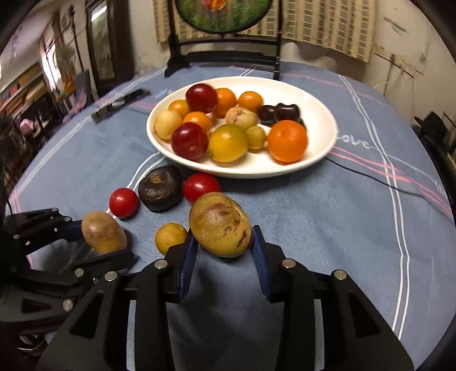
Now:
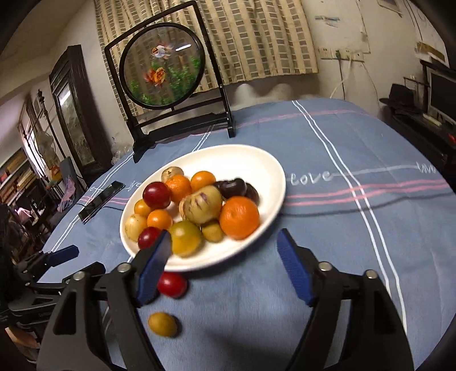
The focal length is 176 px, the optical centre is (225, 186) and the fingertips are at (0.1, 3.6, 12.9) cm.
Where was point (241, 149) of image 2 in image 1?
[291, 89]
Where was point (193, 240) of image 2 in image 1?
[238, 147]
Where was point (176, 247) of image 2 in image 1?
[217, 150]
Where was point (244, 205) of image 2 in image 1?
[298, 130]
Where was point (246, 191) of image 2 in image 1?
[299, 121]
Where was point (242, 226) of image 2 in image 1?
[290, 150]
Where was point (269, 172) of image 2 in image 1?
[319, 118]
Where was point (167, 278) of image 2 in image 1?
[199, 182]
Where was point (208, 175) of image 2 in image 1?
[258, 97]
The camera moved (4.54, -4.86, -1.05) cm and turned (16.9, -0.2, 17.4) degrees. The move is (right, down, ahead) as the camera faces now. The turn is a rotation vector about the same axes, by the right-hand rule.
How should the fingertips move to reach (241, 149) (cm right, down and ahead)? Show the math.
Same point in image 1: (291, 89)
Lens distortion: too large to triangulate
Depth ~ 31.1 cm
Right of the camera ~ 2.9 cm
Down from the camera ~ -6.7 cm
Offset = (right, down, depth) - fingertips = (2.9, -6.7, 31.1) - (0.1, 3.6, 12.9) = (2.8, -10.3, 18.2) cm
Between the fingers? no
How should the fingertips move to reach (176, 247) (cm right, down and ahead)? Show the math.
Same point in image 1: (217, 150)
Lens distortion: too large to triangulate
Depth ~ 17.7 cm
Right of the camera ~ -5.4 cm
Down from the camera ~ 6.6 cm
Offset = (right, down, depth) - fingertips = (-5.4, 6.6, 17.7) - (0.1, 3.6, 12.9) = (-5.5, 3.0, 4.8) cm
Between the fingers? no
